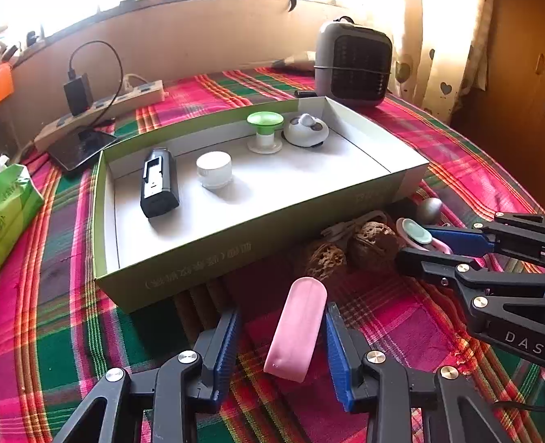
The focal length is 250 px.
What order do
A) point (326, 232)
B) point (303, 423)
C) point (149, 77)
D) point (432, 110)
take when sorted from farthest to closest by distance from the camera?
point (432, 110) > point (149, 77) > point (326, 232) > point (303, 423)

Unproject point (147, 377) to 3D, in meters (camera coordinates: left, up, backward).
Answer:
(0.044, -0.052, -0.065)

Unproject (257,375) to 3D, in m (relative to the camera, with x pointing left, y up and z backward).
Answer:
(0.008, -0.072, -0.102)

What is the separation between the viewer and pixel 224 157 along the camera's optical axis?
7.43 inches

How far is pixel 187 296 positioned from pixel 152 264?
0.03 metres

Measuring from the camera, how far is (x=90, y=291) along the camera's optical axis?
12.6 cm

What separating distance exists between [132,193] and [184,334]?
13.1 cm

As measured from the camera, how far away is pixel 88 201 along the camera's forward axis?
0.18 meters

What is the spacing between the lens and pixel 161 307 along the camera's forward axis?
0.12 meters

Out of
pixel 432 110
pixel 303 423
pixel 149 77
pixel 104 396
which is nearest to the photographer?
pixel 104 396

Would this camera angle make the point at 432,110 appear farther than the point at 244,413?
Yes

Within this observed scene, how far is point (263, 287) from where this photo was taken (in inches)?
5.34

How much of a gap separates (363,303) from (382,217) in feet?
0.22

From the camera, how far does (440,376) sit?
0.06 meters

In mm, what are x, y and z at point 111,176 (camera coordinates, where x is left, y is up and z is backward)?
(146, 44, -193)

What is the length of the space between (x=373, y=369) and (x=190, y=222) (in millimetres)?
142

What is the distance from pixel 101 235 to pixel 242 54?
1.852 ft

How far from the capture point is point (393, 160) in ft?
0.68

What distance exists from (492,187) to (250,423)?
0.35 m

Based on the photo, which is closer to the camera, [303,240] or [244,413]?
[244,413]

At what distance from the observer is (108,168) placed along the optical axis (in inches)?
7.29

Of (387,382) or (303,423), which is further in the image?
(303,423)

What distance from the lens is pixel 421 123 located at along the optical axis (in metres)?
0.34
